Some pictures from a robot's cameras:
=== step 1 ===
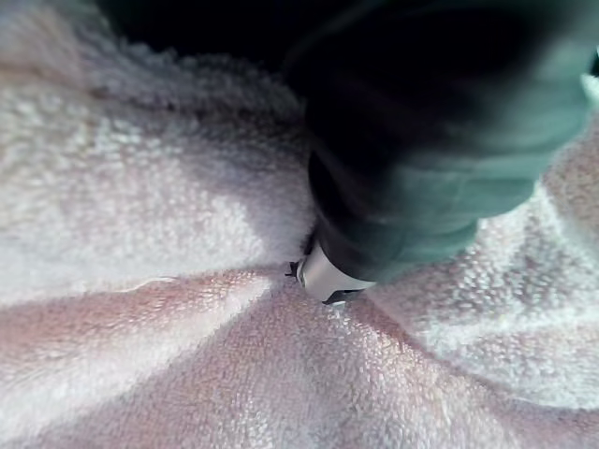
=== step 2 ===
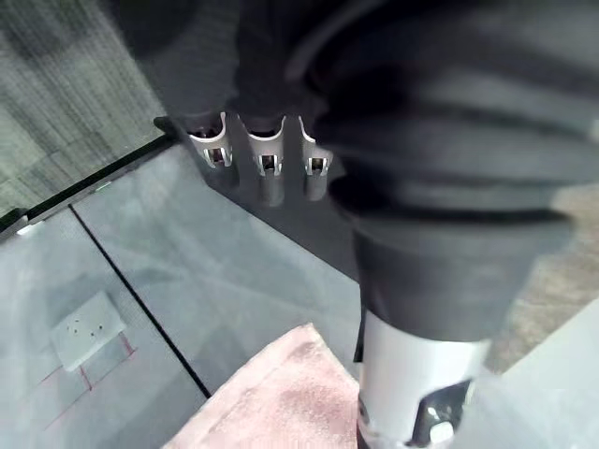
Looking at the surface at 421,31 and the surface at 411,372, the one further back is the surface at 411,372.
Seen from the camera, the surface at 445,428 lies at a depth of 10 centimeters.
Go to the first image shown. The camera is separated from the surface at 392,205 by 9 centimeters.
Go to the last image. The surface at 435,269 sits 7 centimeters from the camera.
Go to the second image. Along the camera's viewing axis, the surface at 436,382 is 9 centimeters out.
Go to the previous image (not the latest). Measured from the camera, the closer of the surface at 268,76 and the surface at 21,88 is the surface at 268,76.
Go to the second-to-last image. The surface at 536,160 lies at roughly 7 centimeters from the camera.
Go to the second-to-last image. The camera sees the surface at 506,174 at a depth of 8 centimeters.
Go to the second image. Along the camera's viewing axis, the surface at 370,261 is 8 centimeters out.
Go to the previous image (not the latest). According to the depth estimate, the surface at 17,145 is 10 centimeters from the camera.
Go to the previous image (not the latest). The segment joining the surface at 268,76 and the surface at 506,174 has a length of 7 centimeters.
